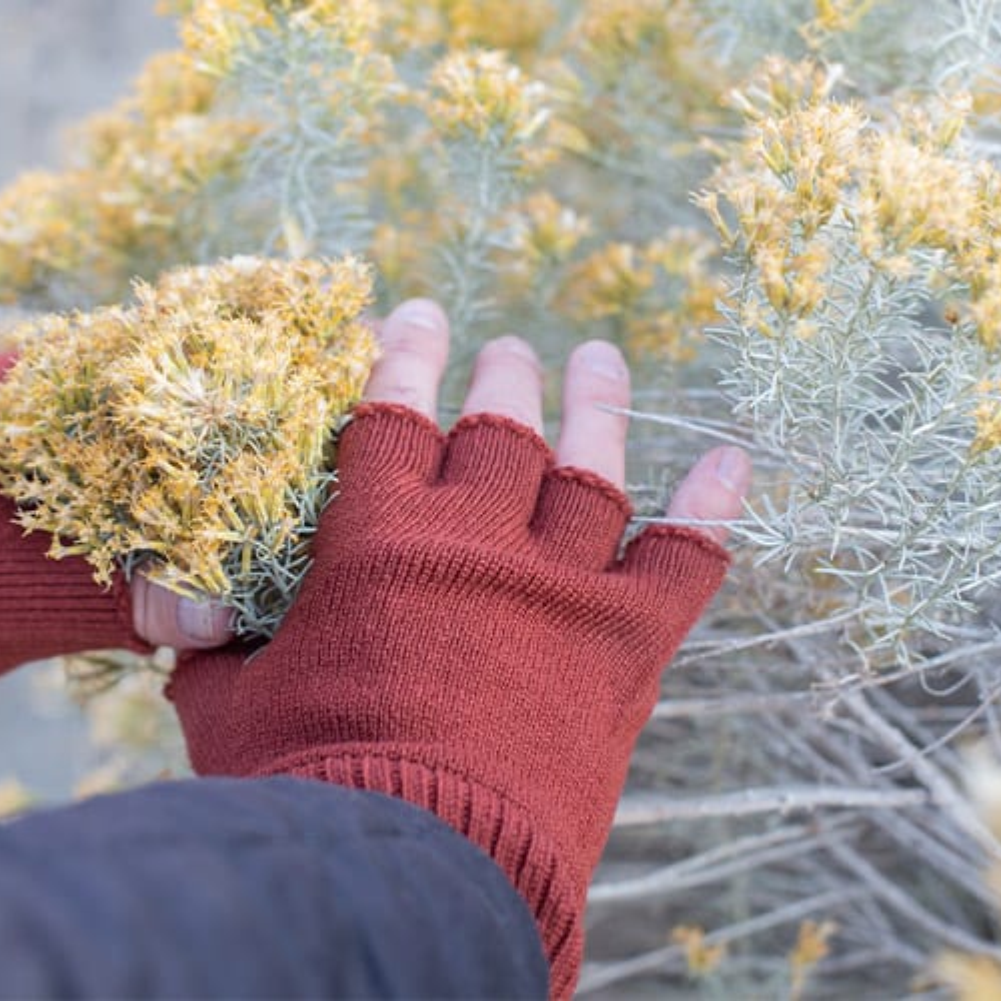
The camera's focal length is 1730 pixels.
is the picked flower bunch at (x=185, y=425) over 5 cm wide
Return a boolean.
true
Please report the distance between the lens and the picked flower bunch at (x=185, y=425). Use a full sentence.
The estimated depth of the picked flower bunch at (x=185, y=425) from the camera is 48.9 cm.
